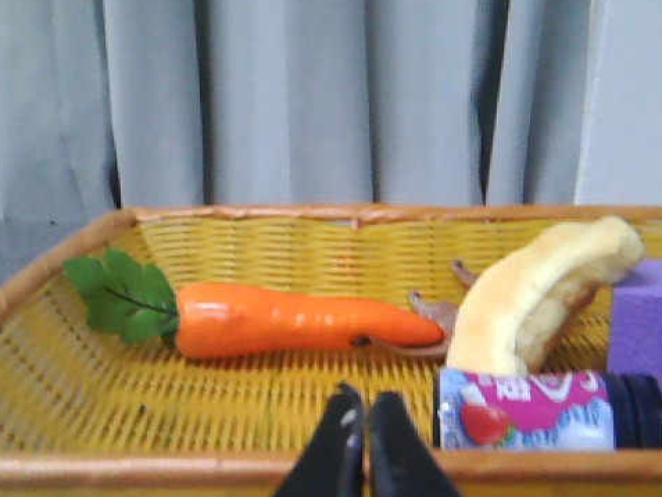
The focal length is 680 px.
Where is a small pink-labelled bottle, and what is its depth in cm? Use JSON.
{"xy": [546, 413], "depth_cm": 24.0}
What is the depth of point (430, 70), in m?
0.60
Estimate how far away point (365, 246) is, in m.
0.43
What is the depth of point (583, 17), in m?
0.59
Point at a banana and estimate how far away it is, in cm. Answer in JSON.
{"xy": [540, 297], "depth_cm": 32.1}
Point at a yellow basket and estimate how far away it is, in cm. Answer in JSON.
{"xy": [122, 471], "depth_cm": 17.5}
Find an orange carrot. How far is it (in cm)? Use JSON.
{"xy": [290, 321], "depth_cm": 35.3}
